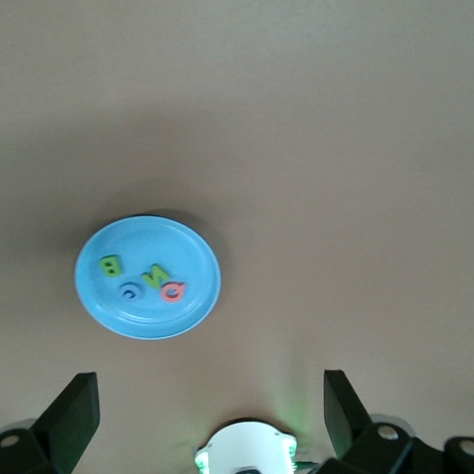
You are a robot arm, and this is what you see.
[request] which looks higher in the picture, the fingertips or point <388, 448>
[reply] In the picture, the fingertips appear higher than point <388, 448>.
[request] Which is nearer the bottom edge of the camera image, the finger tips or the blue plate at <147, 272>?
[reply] The finger tips are closer to the bottom edge than the blue plate at <147, 272>.
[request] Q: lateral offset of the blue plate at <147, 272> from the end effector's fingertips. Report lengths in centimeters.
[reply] Estimate: 11.3 cm to the left.
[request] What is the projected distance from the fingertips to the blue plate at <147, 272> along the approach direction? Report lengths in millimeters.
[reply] 385 mm or so.
